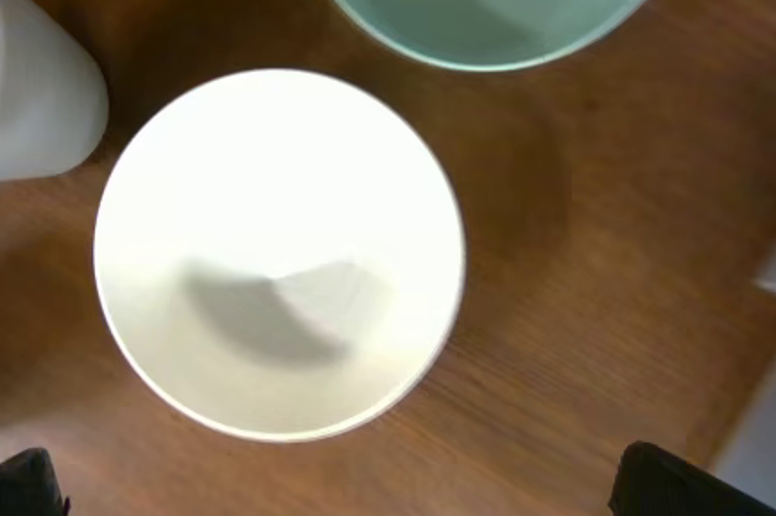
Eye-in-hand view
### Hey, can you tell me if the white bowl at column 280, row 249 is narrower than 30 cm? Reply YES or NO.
YES

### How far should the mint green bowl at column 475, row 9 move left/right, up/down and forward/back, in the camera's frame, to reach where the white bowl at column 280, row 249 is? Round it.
Left 8 cm, down 9 cm, forward 1 cm

